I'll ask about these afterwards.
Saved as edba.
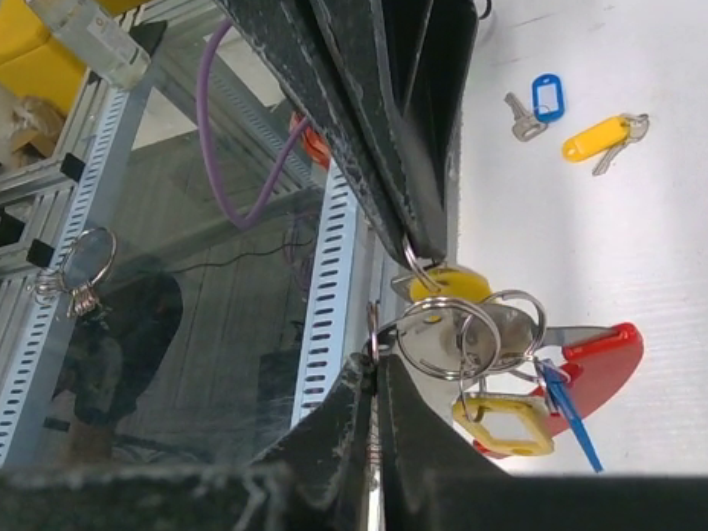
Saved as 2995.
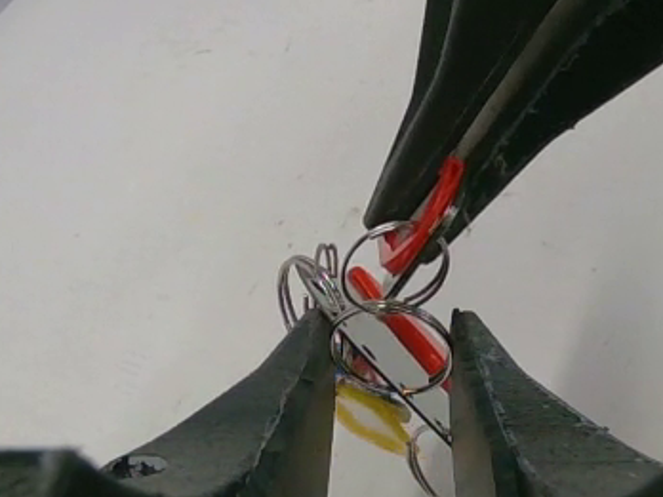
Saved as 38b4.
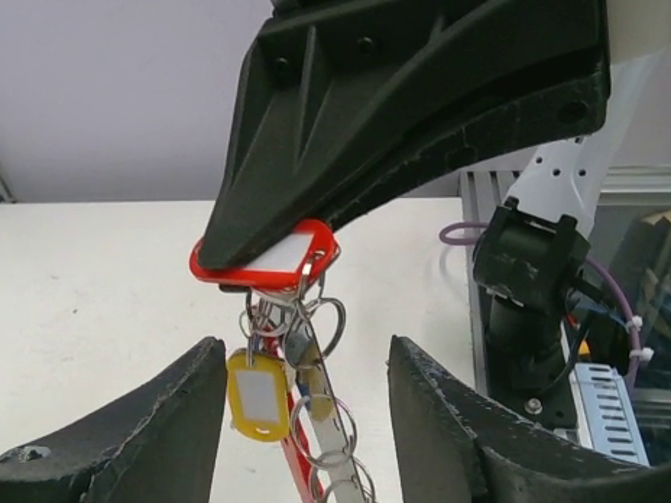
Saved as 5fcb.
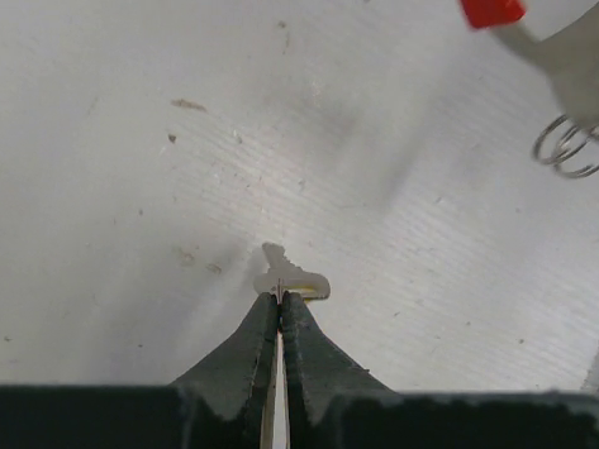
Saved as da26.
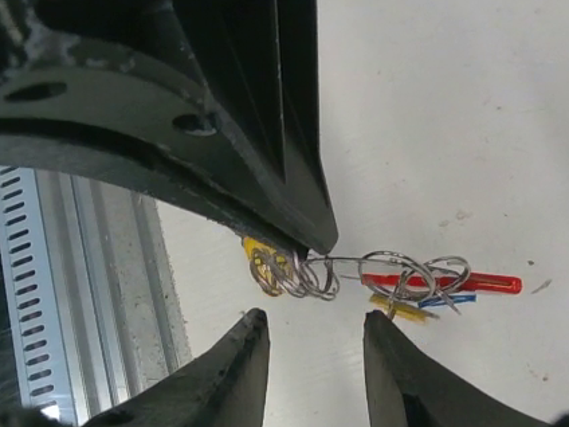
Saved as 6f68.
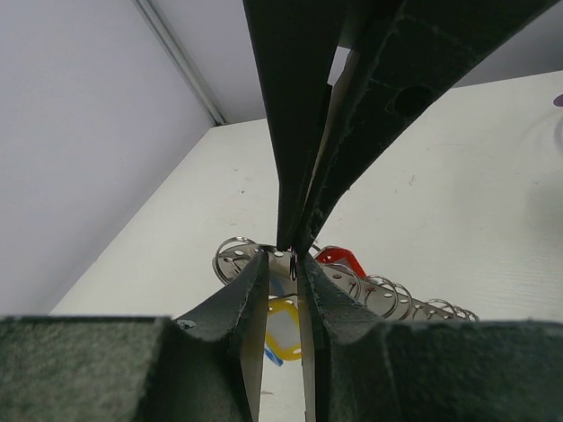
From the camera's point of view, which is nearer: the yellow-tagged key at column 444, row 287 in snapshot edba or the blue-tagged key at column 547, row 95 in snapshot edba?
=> the yellow-tagged key
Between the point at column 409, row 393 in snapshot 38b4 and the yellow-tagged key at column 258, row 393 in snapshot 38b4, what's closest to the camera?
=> the point at column 409, row 393 in snapshot 38b4
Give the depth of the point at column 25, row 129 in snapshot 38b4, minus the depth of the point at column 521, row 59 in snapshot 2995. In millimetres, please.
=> 703 millimeters
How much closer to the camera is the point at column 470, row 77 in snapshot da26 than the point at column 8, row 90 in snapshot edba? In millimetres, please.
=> 2173 millimeters
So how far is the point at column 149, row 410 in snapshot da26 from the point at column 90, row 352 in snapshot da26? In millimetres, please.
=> 323 millimeters
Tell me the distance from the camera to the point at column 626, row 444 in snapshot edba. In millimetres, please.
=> 321 millimeters
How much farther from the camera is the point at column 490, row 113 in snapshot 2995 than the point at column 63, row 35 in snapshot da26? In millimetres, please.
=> 54 millimeters
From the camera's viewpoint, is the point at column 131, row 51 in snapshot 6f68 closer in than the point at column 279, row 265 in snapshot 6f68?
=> nope
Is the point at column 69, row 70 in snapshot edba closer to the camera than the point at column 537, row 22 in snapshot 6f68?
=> nope
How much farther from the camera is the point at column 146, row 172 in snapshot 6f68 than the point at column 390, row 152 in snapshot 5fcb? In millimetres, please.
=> 530 millimeters
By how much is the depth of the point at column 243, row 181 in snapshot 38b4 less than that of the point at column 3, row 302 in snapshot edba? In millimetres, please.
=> 542 millimeters
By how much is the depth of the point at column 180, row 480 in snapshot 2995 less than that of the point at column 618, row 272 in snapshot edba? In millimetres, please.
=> 299 millimeters
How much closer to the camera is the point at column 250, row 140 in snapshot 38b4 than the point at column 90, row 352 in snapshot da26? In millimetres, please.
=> 192 millimeters
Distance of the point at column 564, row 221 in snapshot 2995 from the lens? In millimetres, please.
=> 298 millimeters
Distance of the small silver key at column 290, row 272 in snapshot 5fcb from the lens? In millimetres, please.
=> 224 millimeters
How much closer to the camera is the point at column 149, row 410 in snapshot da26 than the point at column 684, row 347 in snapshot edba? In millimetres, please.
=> 253 millimeters
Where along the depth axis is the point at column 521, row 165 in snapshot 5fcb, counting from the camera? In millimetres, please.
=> 246 millimeters
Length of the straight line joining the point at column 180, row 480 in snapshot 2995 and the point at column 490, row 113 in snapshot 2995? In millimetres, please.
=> 76 millimeters
